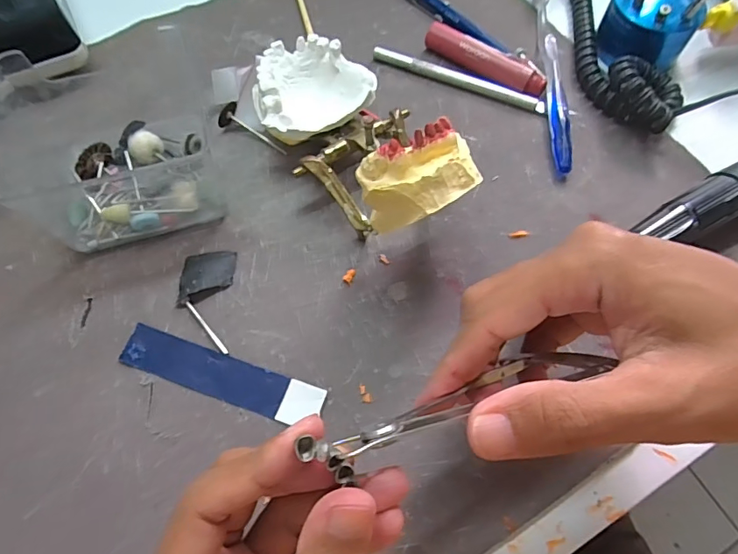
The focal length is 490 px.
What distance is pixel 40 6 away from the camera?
0.286 meters

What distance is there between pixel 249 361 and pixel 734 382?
196mm

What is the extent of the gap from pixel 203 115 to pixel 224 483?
0.797 ft

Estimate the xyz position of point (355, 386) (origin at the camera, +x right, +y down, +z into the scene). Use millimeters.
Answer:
(-6, 54, 244)

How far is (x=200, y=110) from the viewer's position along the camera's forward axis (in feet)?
1.046

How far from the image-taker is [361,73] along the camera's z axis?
28.8 cm

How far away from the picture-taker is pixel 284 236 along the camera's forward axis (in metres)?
0.280

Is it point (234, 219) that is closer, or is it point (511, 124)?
point (234, 219)

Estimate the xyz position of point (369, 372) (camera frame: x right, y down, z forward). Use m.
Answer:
(0.000, 0.048, 0.247)

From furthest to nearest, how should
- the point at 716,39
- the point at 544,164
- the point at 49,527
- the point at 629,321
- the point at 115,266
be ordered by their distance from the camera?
the point at 716,39
the point at 544,164
the point at 115,266
the point at 49,527
the point at 629,321

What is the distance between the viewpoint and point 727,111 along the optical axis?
1.101 feet

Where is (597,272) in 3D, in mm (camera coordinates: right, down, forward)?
(73, -2, 155)

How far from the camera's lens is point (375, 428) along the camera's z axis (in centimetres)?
16.0

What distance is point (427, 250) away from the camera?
277mm

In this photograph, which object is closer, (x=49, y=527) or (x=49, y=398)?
(x=49, y=527)

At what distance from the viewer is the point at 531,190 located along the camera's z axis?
0.297 meters

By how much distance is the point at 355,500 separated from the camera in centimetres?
14.1

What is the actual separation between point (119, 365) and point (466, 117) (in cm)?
25.1

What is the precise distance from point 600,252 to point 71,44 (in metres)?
0.326

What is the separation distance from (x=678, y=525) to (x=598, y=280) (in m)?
1.030

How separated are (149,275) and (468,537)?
20.6 centimetres

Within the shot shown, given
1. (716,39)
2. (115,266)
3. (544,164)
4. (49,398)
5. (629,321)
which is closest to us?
(629,321)

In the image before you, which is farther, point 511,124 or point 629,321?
point 511,124
